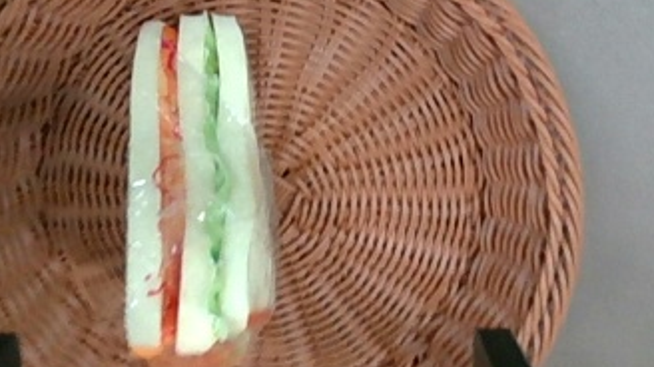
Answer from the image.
Input: The sandwich gets reached by a sideways scan starting at the image centre if the scan goes which way, right or left?
Output: left
Input: Reading the photo left to right like a line of English text, do you come to the sandwich before or after the photo's centre?
Output: before
